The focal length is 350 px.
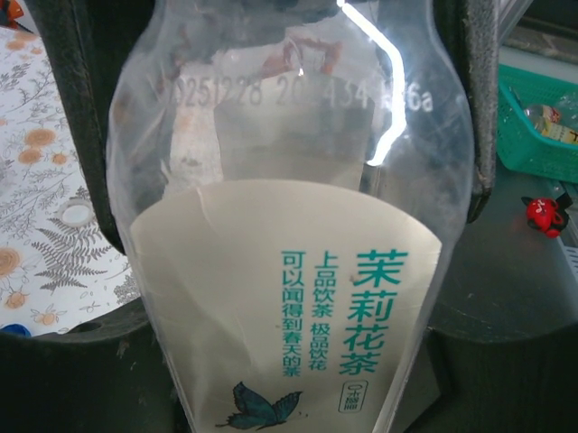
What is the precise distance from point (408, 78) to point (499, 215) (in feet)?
2.332

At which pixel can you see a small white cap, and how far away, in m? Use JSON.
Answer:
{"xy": [74, 213], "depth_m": 0.472}

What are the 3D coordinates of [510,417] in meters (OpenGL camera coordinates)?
(0.024, -0.021, -0.037)

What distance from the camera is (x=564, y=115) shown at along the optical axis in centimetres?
90.5

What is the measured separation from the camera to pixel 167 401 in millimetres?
73

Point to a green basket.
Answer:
(542, 135)

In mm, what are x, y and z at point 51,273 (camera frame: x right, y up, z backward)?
(-280, -68, -419)

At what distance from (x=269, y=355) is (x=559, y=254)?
29.46 inches

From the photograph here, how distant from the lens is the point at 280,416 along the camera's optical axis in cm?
7.1

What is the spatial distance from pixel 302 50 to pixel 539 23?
148.8cm

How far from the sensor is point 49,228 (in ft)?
1.484

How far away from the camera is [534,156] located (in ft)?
2.332

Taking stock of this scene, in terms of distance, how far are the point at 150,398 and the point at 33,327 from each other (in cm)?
41.3

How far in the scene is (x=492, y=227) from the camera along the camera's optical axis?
0.626 m

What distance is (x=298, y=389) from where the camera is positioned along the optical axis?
6.7cm

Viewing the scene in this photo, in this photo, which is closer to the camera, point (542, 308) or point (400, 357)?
point (400, 357)

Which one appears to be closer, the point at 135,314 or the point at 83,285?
the point at 135,314

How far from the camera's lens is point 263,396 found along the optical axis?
6.7 cm
